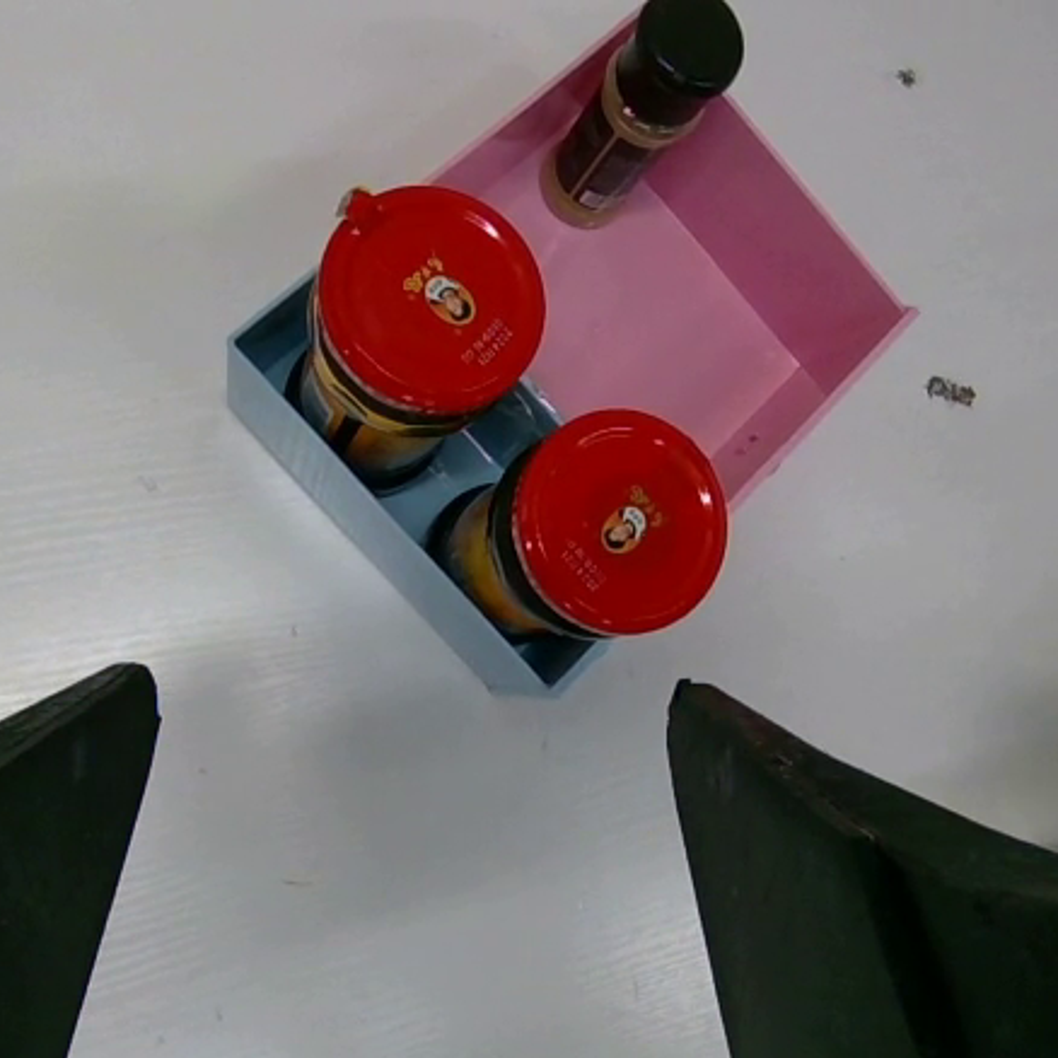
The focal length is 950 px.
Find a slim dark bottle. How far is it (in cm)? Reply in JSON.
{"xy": [682, 54], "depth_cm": 32.7}
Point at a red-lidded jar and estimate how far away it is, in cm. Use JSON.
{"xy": [431, 300], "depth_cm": 26.3}
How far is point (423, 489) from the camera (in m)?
0.393
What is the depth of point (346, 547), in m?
0.390
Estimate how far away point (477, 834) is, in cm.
39.1
